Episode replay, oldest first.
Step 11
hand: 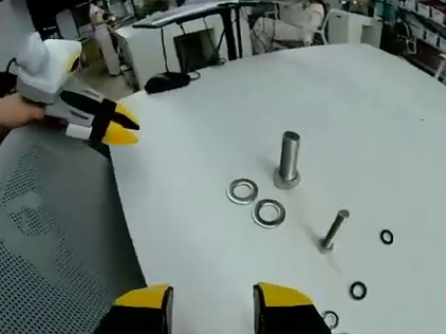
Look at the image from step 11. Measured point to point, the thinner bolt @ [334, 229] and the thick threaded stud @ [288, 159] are 9 centimetres apart.
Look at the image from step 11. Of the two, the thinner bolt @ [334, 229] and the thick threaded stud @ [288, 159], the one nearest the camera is the thinner bolt.
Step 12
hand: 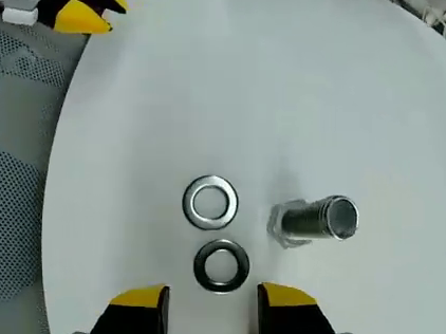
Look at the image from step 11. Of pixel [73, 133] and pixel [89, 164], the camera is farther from pixel [89, 164].
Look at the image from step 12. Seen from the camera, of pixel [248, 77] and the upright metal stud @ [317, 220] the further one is pixel [248, 77].
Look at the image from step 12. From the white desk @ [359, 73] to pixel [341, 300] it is 21 centimetres.
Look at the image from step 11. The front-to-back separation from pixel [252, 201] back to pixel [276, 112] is 13 centimetres.
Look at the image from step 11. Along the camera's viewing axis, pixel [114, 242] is 24 centimetres out.
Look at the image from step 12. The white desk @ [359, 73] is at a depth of 19 centimetres.
